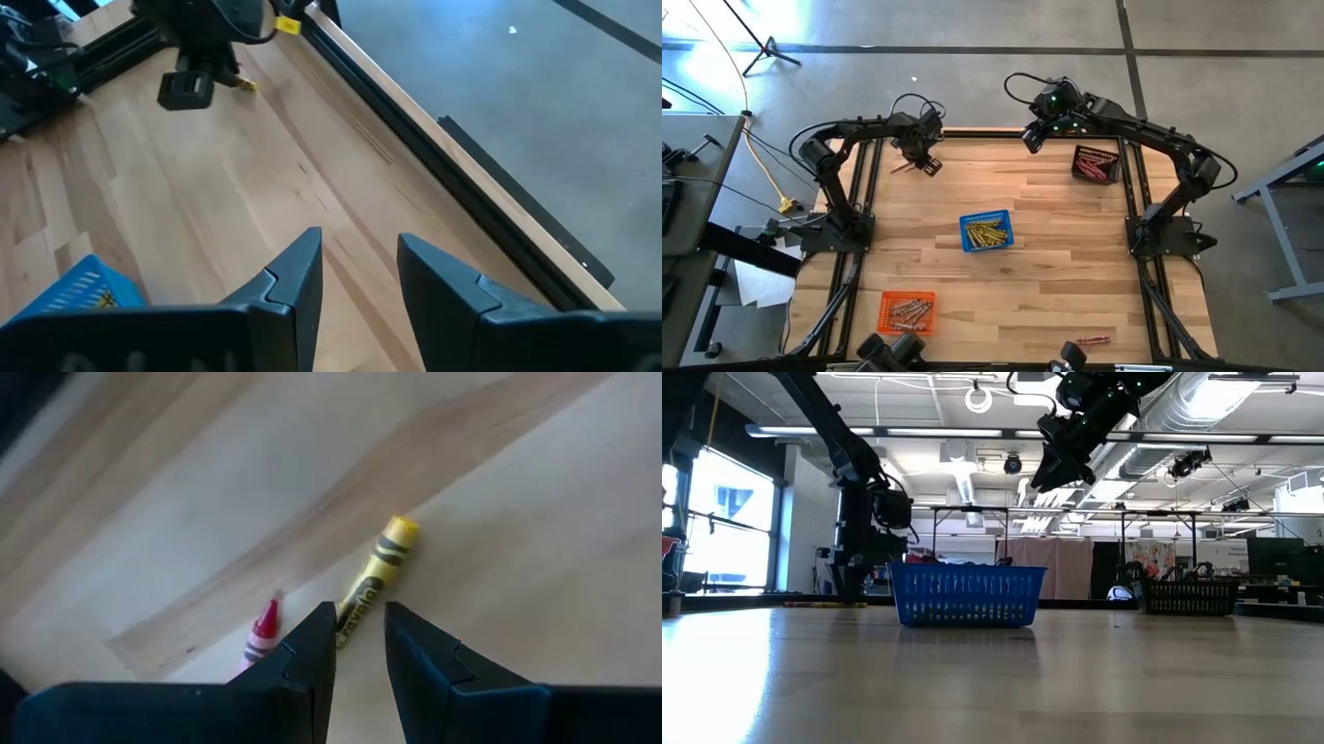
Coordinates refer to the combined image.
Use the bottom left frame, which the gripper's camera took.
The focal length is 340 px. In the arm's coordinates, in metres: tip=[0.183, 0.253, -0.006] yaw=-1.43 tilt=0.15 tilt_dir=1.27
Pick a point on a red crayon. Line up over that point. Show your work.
Red crayon: at (261, 631)
Going straight down, the gripper lands at: (364, 617)
Gap right in the image ≈ -0.036 m
Gap up in the image ≈ -0.008 m
Image right, in the arm's axes = (cos(yaw), sin(yaw)) = (cos(-1.43), sin(-1.43)) = (0.140, -0.990)
Image up, in the arm's axes = (-sin(yaw), cos(yaw)) = (0.990, 0.140)
Move = gap right × image right + gap up × image up = -0.036 × (0.140, -0.990) + (-0.008) × (0.990, 0.140) = (-0.013, 0.035) m
Goal = tip + move = (0.183, 0.253) + (-0.013, 0.035) = (0.170, 0.288) m
Distance to move = √((-0.013)² + 0.035²) = 0.037 m
Already lined up (within 0.02 m)? 0.037 ≥ 0.02, so no
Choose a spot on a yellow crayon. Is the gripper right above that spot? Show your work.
Yellow crayon: at (382, 563)
Going straight down, the gripper lands at: (364, 617)
Gap right in the image ≈ 0.005 m
Gap up in the image ≈ 0.019 m
Image right, in the arm's axes = (cos(yaw), sin(yaw)) = (cos(-1.43), sin(-1.43)) = (0.140, -0.990)
Image up, in the arm's axes = (-sin(yaw), cos(yaw)) = (0.990, 0.140)
Move = gap right × image right + gap up × image up = 0.005 × (0.140, -0.990) + 0.019 × (0.990, 0.140) = (0.020, -0.002) m
Goal = tip + move = (0.183, 0.253) + (0.020, -0.002) = (0.203, 0.251) m
Distance to move = √(0.020² + (-0.002)²) = 0.02010 m
Lined up (within 0.02 m)? 0.02010 ≥ 0.02, so no
